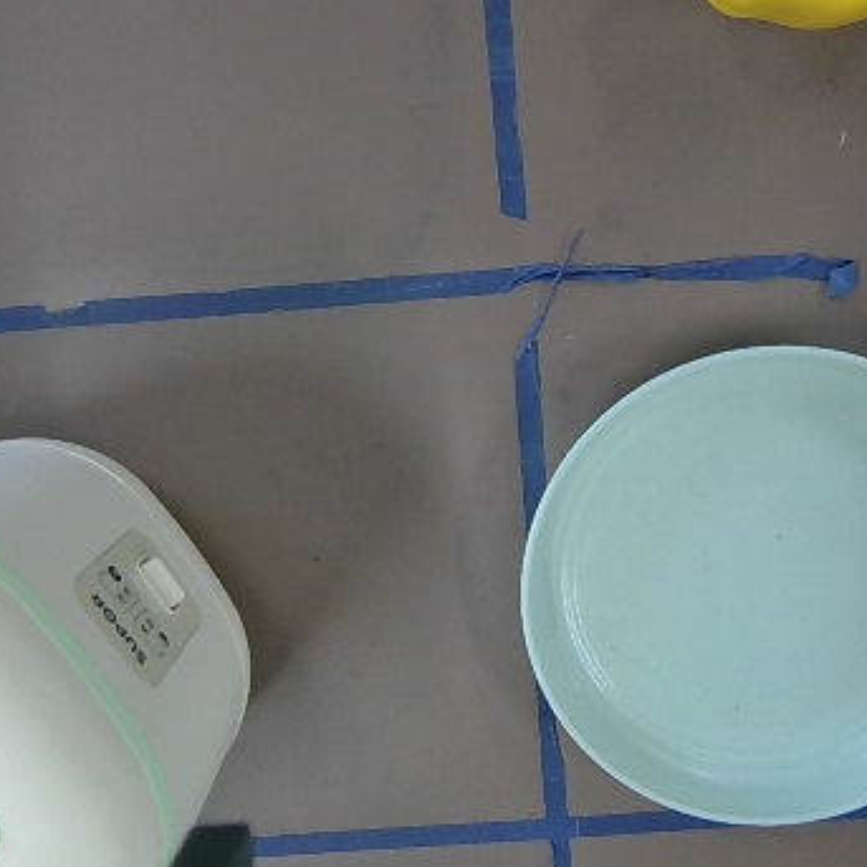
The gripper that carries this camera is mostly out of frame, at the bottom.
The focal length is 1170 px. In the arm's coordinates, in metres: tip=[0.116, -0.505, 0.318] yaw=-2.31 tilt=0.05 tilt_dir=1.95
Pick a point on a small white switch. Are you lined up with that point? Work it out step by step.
Small white switch: at (170, 595)
Going straight down, the gripper lands at: (566, 463)
Offset right in the picture ~ -0.141 m
Offset up in the picture ~ -0.037 m
Picture right, in the arm's axes = (cos(yaw), sin(yaw)) = (cos(-2.31), sin(-2.31)) = (-0.674, -0.739)
Picture up, in the arm's axes = (-sin(yaw), cos(yaw)) = (0.739, -0.674)
Move = offset right * picture right + offset up * picture up = -0.141 * (-0.674, -0.739) + (-0.037) * (0.739, -0.674) = (0.068, 0.129) m
Target = tip + move = (0.116, -0.505) + (0.068, 0.129) = (0.184, -0.376) m
Distance to move = sqrt(0.068**2 + 0.129**2) = 0.146 m
Lined up (within 0.02 m)? 0.146 >= 0.02, so no
